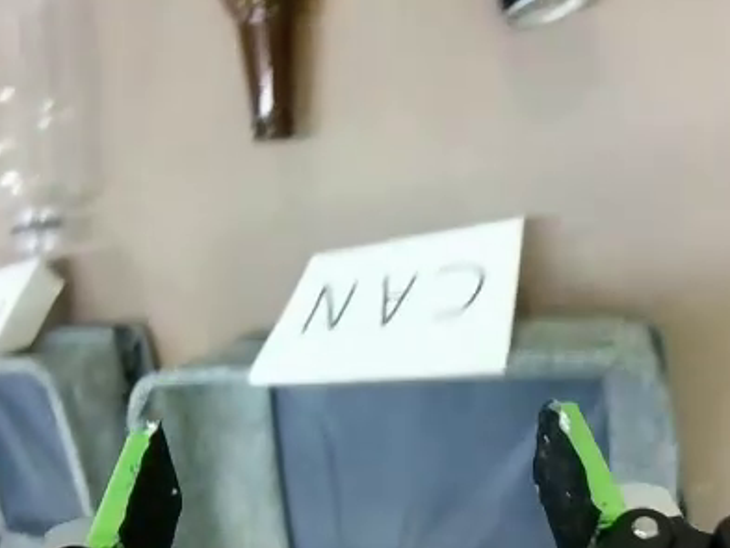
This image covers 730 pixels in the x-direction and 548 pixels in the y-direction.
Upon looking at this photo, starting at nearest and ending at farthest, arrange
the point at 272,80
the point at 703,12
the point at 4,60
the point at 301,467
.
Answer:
the point at 703,12 < the point at 272,80 < the point at 301,467 < the point at 4,60

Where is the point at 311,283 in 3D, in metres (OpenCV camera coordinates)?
(-0.029, 0.005, 0.370)

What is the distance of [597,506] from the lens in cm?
10.6

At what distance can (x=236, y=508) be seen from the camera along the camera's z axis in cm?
42.8

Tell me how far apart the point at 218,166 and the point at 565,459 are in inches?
13.98

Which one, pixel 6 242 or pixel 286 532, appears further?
pixel 6 242

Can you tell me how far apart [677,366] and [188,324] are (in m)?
0.32

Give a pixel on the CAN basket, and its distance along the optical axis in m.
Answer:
(207, 496), 0.417 m

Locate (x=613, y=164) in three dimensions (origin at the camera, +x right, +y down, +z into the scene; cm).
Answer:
(13.5, -5.9, 34.6)

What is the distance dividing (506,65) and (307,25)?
127 millimetres

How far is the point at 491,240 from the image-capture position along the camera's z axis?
13.22 inches

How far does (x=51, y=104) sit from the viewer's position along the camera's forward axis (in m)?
0.48

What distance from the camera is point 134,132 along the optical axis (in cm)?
45.7

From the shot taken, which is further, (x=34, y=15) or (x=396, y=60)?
(x=34, y=15)

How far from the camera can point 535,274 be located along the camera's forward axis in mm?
371

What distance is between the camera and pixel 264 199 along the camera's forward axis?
0.43 metres

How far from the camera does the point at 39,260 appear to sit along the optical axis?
1.514 ft

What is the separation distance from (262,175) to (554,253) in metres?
0.19
